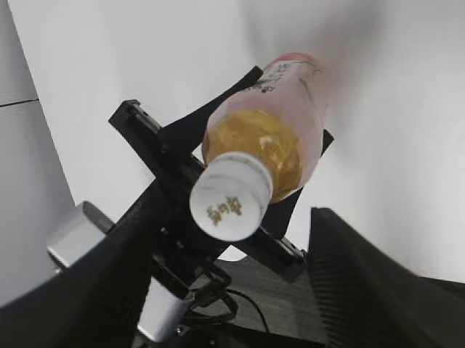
(1) how far the white cap from gripper fingers
1. 0.033 meters
2. 0.017 meters
Solution: 1
